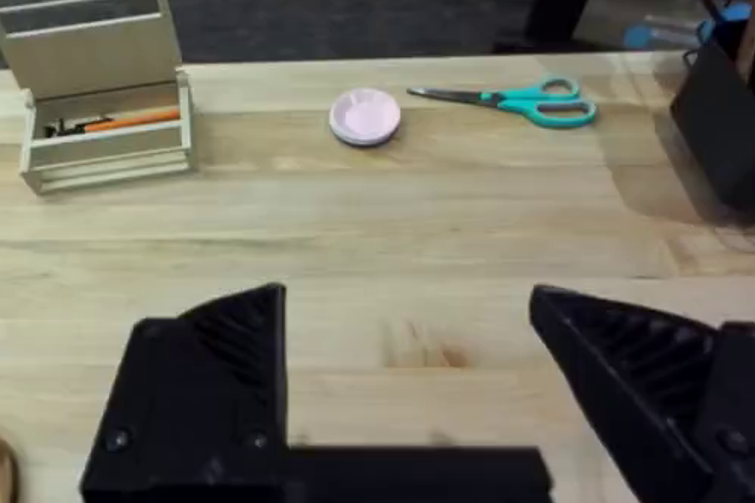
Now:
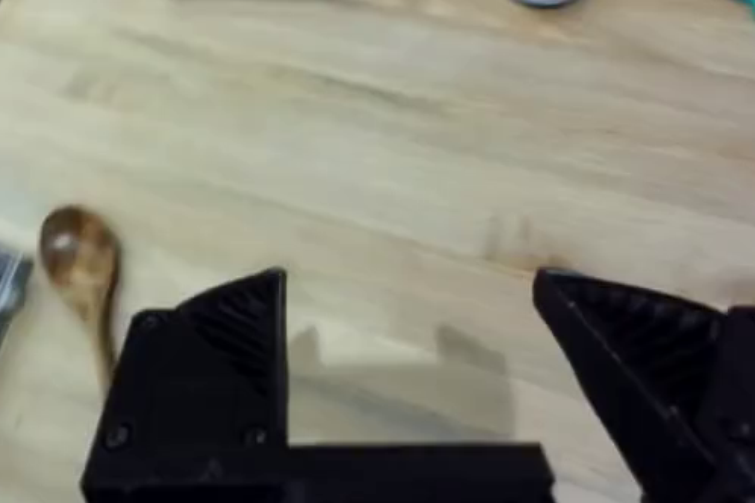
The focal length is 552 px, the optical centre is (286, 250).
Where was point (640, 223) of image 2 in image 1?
[508, 299]
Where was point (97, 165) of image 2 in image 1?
out of view
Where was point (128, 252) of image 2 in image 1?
[27, 462]
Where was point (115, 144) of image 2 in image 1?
[2, 350]
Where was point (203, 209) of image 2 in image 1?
[104, 392]
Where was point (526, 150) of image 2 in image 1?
[393, 262]
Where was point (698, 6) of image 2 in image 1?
[487, 122]
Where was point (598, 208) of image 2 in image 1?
[468, 295]
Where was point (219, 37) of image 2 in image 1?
[93, 228]
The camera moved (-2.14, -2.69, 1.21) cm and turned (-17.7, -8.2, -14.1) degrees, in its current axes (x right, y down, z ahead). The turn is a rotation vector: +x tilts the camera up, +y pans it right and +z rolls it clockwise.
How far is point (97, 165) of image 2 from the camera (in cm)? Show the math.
Match in image 1: out of view, so can't triangulate
Depth by eye ≈ 54.7 cm
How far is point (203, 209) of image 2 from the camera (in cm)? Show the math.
Match in image 1: (104, 392)
Lens distortion: small
Corrected for the turn = (104, 392) rotated by (17.7, 8.2, 14.1) degrees = (184, 182)
Parallax in y = 182 - 209 = -27 px
Pixels from centre = 182 - 250 = -68 px
Depth = (focal length * move down - pixels from centre * move ahead) / parallax = (552 * (-2.69) - (-68) * 1.21) / (-27) = (-1484.88 - (-82.28)) / (-27) = -1402.6 / (-27) = 51.9 cm
